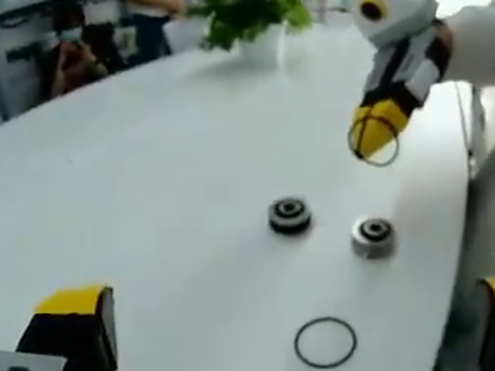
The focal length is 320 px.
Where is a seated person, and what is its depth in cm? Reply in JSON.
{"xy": [74, 47], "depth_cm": 139.7}
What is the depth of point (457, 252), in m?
0.259
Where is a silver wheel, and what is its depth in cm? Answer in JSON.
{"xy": [371, 236], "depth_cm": 26.8}
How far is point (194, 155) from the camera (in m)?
0.468
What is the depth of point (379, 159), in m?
0.423
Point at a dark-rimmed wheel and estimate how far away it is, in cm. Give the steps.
Position in the image: (291, 215)
Edge pixels: (268, 215), (311, 215)
Size in pixels = 311 - 268 = 43 px
Physical size ≈ 4.1 cm
Depth = focal length · physical size / size in pixels = 320 · 4.1 / 43 = 30.5 cm
